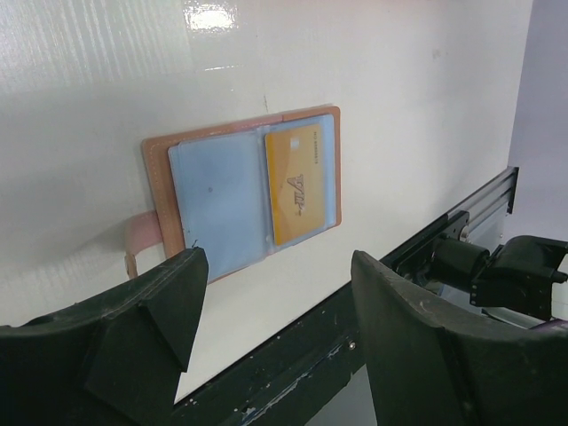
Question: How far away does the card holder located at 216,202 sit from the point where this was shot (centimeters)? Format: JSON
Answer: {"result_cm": 22.0}

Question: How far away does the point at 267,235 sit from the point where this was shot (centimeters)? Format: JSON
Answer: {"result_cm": 25.9}

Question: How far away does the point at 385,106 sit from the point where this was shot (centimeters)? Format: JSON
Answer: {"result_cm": 32.7}

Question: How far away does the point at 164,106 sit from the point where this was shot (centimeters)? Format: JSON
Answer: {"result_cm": 19.2}

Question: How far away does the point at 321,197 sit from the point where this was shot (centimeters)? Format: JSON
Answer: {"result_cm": 28.6}

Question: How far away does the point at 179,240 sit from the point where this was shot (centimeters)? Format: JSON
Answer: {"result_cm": 21.4}

